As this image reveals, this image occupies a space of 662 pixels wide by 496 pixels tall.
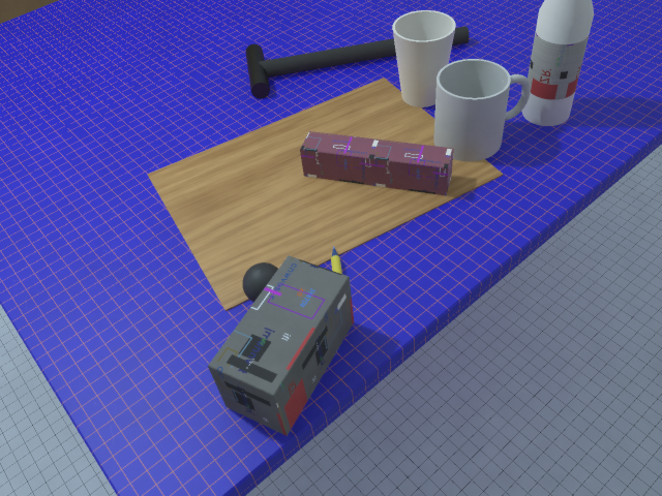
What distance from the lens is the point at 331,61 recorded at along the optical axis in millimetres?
908

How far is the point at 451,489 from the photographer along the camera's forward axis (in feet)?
3.81

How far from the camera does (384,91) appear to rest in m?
0.87

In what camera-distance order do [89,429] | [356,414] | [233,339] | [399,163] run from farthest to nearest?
1. [356,414]
2. [399,163]
3. [89,429]
4. [233,339]

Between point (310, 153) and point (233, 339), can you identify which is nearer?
point (233, 339)

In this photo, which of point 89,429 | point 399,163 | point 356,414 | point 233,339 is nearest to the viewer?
point 233,339

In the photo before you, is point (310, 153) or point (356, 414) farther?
point (356, 414)

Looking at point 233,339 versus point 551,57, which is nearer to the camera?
point 233,339

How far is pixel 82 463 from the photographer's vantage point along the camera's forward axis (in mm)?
1261

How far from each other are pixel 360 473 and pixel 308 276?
2.511ft

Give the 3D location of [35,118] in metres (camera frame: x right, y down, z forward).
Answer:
(-0.436, -0.192, 0.903)

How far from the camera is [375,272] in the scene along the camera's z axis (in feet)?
2.13

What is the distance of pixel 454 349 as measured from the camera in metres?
1.36

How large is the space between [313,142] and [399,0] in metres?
0.45

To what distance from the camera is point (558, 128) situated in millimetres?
780

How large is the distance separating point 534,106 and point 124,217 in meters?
0.53

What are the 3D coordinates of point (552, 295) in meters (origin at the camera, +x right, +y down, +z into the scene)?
(0.522, 0.111, 1.439)

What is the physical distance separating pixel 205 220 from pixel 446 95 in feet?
1.03

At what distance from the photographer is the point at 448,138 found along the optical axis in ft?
2.42

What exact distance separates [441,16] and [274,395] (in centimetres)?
55.3

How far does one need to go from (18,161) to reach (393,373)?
851mm

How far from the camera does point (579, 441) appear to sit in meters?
1.20

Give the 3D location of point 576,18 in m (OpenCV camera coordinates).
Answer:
(0.273, -0.256, 0.679)
